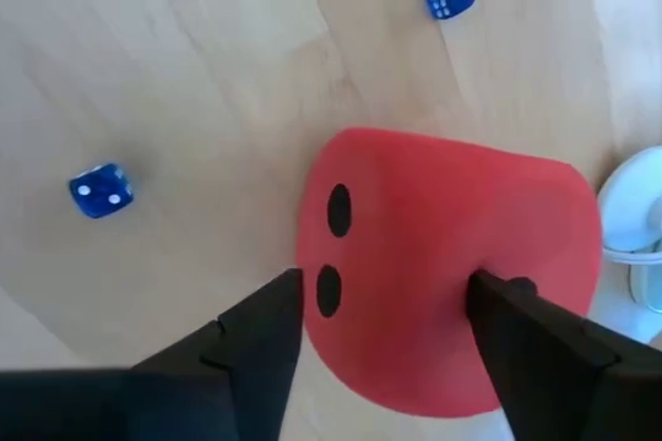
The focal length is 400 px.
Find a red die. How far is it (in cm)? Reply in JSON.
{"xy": [454, 294], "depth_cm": 10.0}
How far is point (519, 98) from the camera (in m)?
0.19
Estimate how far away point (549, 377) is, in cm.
7.1
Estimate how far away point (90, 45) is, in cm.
11.5
